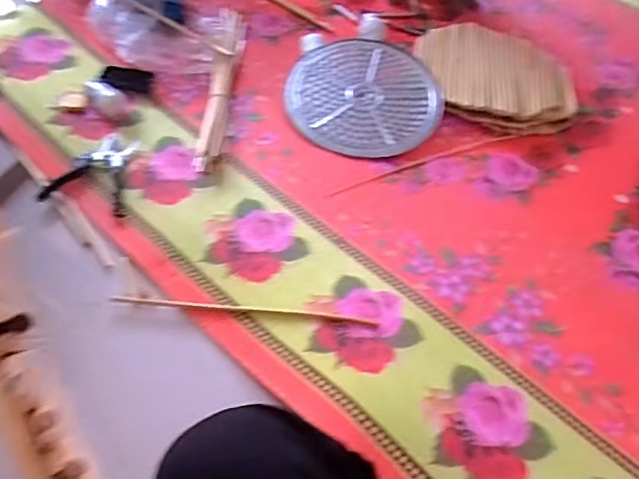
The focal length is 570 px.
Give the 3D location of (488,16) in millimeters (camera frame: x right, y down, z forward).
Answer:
(431, -568, 1444)

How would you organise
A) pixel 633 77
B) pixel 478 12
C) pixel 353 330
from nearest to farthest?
pixel 353 330, pixel 633 77, pixel 478 12

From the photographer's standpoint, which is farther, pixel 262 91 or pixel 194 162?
pixel 262 91

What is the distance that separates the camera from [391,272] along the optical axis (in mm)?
929

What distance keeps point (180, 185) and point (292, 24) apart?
0.576 m

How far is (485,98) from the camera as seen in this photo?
114.8 cm

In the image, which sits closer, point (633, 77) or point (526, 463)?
point (526, 463)

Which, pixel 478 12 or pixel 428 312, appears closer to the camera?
pixel 428 312

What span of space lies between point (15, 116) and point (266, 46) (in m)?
0.537

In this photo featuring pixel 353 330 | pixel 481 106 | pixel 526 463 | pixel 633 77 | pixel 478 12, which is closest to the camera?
pixel 526 463

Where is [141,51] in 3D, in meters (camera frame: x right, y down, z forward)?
(-0.368, -0.391, 1.194)

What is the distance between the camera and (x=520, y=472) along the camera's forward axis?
0.742 meters

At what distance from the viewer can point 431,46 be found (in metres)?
1.269

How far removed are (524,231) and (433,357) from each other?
0.331 meters

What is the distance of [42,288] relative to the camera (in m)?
0.850

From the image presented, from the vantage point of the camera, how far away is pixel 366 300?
2.889 feet

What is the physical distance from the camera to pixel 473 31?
129.5 centimetres

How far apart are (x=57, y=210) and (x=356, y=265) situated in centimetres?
50.7

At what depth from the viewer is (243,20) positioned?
1331 mm

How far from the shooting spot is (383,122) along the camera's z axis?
3.734ft

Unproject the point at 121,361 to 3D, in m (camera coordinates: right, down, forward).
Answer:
(-0.264, 0.163, 0.772)

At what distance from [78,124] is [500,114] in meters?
0.827

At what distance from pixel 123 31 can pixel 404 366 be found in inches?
35.61
